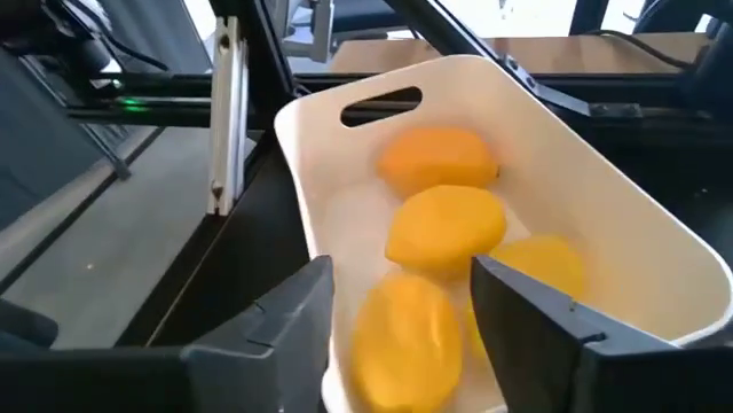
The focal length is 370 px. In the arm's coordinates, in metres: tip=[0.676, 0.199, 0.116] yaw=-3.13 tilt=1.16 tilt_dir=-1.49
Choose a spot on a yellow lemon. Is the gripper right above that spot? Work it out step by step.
Yellow lemon: pixel (408, 330)
Going straight down, the gripper lands at: (423, 364)
Gap right in the picture ≈ -0.005 m
Gap up in the picture ≈ 0.015 m
Picture right, in the arm's axes = (cos(yaw), sin(yaw)) = (cos(-3.13), sin(-3.13)) = (-1.000, -0.012)
Picture up, in the arm's axes = (-sin(yaw), cos(yaw)) = (0.012, -1.000)
Move = gap right · picture right + gap up · picture up = -0.005 · (-1.000, -0.012) + 0.015 · (0.012, -1.000) = (0.005, -0.015) m
New position = tip + move = (0.676, 0.199) + (0.005, -0.015) = (0.681, 0.184) m
Length of the move = √(0.005² + (-0.015)²) = 0.016 m
Lined up (within 0.02 m)? 0.016 < 0.02, so yes
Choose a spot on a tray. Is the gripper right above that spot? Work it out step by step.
Tray: pixel (596, 207)
Going straight down, the gripper lands at: (423, 364)
Gap right in the picture ≈ 0.087 m
Gap up in the picture ≈ 0.057 m
Picture right, in the arm's axes = (cos(yaw), sin(yaw)) = (cos(-3.13), sin(-3.13)) = (-1.000, -0.012)
Picture up, in the arm's axes = (-sin(yaw), cos(yaw)) = (0.012, -1.000)
Move = gap right · picture right + gap up · picture up = 0.087 · (-1.000, -0.012) + 0.057 · (0.012, -1.000) = (-0.086, -0.058) m
New position = tip + move = (0.676, 0.199) + (-0.086, -0.058) = (0.590, 0.141) m
Length of the move = √((-0.086)² + (-0.058)²) = 0.104 m
Lined up (within 0.02 m)? 0.104 ≥ 0.02, so no
